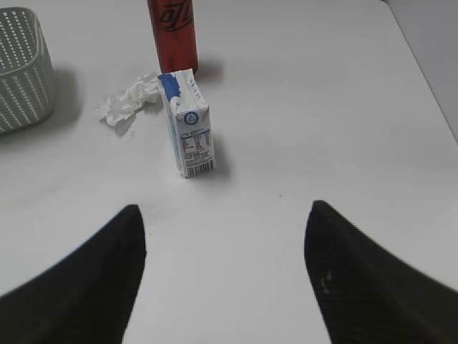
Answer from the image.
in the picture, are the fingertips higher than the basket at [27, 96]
No
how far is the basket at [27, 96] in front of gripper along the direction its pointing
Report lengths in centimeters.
29.3 centimetres
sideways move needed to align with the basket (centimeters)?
Left 21.6 centimetres
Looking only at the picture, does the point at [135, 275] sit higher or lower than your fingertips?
Lower
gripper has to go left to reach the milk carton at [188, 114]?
Yes
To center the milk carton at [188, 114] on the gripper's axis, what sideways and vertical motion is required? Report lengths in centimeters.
Left 3.2 centimetres, then down 2.3 centimetres
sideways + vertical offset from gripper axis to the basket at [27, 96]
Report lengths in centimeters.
Left 21.6 centimetres, then down 2.6 centimetres
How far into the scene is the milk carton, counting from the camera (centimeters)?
32.4 centimetres
